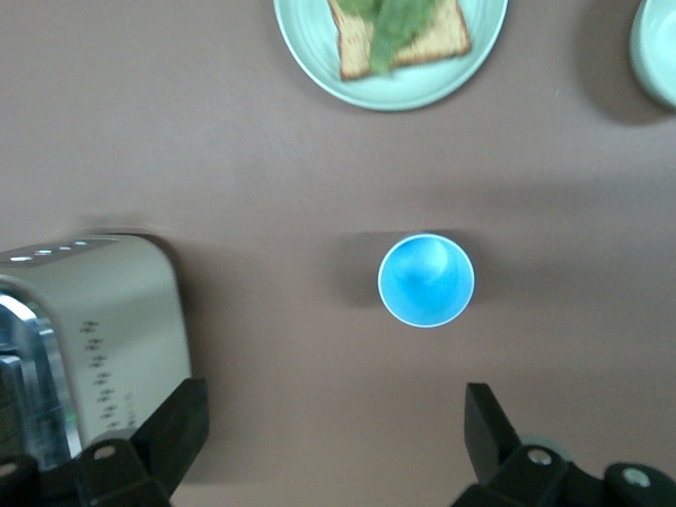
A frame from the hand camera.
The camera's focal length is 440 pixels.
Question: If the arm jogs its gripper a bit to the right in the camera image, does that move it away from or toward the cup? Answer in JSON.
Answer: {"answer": "toward"}

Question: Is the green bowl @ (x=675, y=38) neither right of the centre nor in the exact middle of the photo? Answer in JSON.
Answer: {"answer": "no"}

